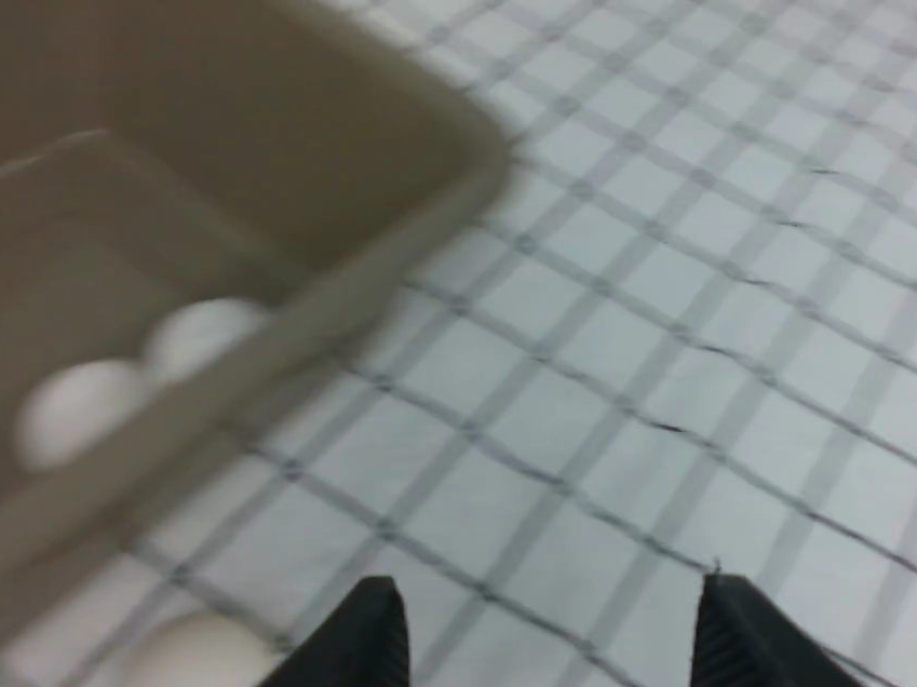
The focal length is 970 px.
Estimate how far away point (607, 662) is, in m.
0.30
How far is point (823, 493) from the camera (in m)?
0.36
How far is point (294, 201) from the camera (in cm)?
36.6
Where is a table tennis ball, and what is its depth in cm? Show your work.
Location: (205, 327)
Opposite edges: (147, 368), (245, 300)
Apparent size = √((245 − 147)² + (368 − 300)²) = 119 px
Actual size ≈ 3.8 cm
Depth = focal length × actual size / apparent size = 970 × 3.8 / 119 = 31.0 cm
